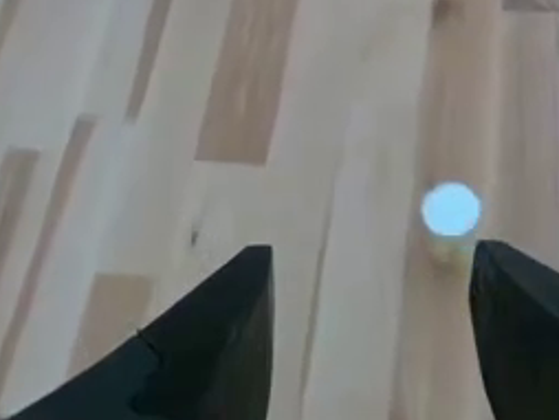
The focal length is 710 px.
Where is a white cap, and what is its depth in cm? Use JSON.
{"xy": [452, 207], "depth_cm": 32.6}
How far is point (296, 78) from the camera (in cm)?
44.8
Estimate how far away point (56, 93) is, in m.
0.478
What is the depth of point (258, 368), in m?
0.087
